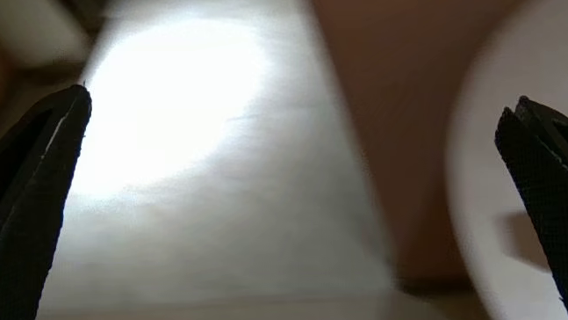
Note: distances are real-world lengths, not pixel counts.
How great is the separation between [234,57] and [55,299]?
0.876m

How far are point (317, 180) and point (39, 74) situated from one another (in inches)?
51.53

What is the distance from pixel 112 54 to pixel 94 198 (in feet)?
2.135

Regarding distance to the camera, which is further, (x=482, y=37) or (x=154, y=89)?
(x=154, y=89)

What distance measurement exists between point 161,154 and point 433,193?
0.878 metres

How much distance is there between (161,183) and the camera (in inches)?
61.48

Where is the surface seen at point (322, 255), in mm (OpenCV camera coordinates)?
(82, 208, 1272)

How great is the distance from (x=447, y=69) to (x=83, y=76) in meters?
1.563

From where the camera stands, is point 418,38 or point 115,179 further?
point 115,179

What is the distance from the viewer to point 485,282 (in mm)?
407

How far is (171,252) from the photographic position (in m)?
1.408

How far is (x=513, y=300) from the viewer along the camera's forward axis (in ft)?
1.297

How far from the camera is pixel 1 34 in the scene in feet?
6.493

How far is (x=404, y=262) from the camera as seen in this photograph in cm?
120.4

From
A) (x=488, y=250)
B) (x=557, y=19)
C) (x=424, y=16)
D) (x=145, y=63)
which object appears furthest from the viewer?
(x=145, y=63)

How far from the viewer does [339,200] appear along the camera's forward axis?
4.417 feet

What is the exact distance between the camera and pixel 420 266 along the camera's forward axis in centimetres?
121.1

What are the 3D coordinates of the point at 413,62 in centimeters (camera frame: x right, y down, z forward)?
(17.3, -13.1, 77.6)

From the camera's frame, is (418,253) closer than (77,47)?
Yes

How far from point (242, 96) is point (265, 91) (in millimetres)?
71

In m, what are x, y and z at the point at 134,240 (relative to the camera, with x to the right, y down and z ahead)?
(-0.389, 0.207, 1.470)

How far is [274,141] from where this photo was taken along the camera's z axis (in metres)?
1.517

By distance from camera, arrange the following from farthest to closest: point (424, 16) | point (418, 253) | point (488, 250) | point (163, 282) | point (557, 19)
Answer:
1. point (163, 282)
2. point (418, 253)
3. point (424, 16)
4. point (557, 19)
5. point (488, 250)
